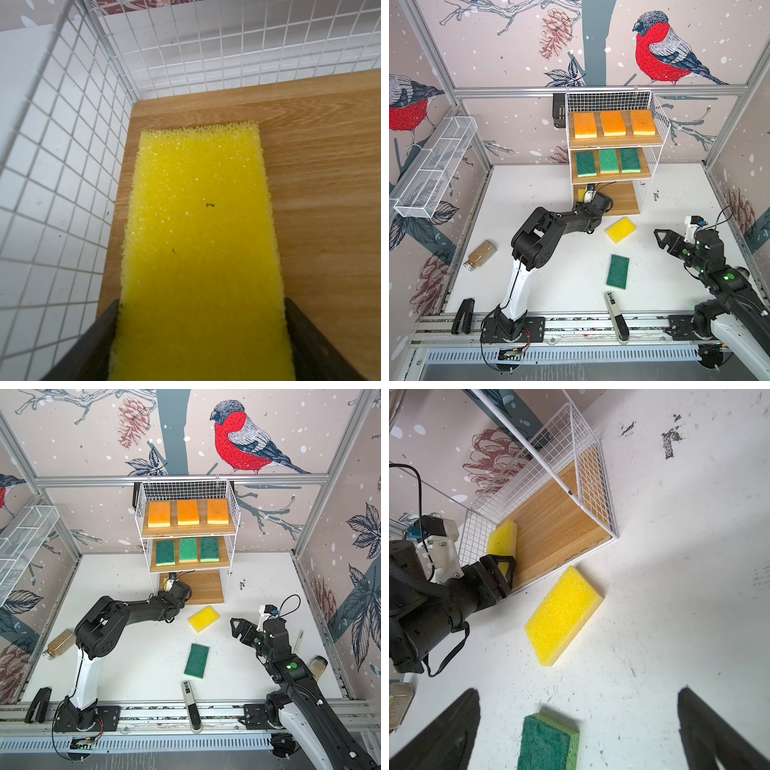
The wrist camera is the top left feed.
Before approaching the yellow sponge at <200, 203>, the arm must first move 1 mm right and 35 mm up.
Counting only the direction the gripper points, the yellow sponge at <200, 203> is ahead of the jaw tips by 25 mm.
